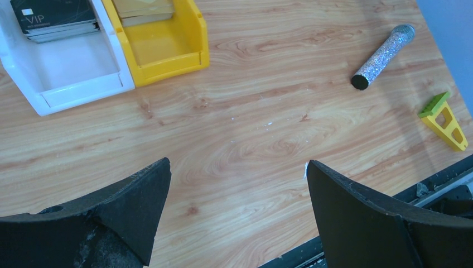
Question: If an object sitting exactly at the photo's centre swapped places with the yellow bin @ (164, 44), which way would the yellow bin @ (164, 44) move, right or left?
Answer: right

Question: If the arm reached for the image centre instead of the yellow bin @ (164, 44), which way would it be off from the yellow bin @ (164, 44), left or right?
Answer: right

